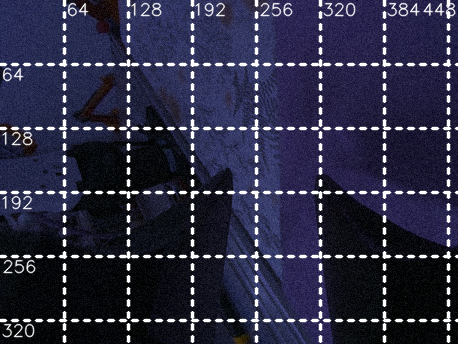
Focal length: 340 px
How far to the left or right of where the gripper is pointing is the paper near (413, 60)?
right 70 millimetres
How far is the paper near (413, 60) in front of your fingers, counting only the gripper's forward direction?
56 millimetres
